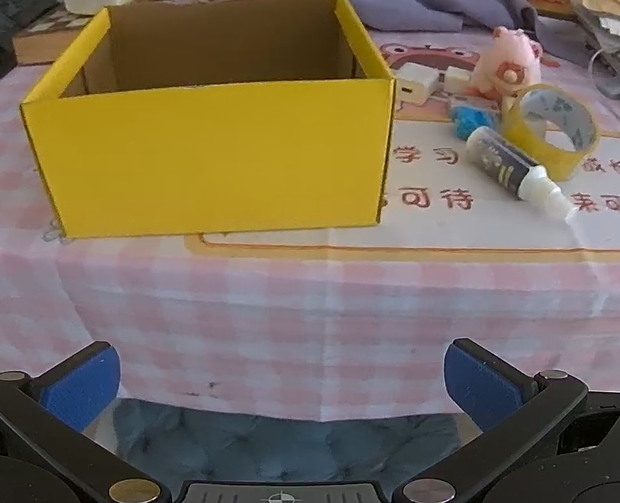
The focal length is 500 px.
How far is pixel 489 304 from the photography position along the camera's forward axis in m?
0.33

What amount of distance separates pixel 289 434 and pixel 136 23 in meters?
0.77

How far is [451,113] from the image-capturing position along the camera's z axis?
1.581 feet

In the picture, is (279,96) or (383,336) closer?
(279,96)

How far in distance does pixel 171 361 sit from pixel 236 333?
0.08 m

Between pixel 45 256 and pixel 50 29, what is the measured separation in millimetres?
437

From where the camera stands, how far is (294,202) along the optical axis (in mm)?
345

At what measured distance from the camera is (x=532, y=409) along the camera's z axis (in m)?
0.08

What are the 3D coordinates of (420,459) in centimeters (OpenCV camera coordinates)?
(21.5, 40.2, 89.7)

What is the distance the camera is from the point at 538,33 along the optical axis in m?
0.67

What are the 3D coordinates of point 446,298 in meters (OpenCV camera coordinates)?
(0.093, 0.033, 0.333)

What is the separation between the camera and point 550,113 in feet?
1.45

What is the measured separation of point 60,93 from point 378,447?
83.7cm

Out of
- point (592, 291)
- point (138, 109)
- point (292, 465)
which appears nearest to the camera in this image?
point (138, 109)

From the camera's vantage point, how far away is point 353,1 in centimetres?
64.3

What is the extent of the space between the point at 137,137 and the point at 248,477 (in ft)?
2.46

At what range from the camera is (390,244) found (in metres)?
0.35

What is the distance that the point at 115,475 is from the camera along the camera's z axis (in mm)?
64

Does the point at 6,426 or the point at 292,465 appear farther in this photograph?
the point at 292,465

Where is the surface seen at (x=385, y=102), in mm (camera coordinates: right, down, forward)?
(47, -91, 296)

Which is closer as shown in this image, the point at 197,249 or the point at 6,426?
the point at 6,426

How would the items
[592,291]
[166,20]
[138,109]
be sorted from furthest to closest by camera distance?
1. [166,20]
2. [592,291]
3. [138,109]

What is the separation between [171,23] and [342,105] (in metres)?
0.24
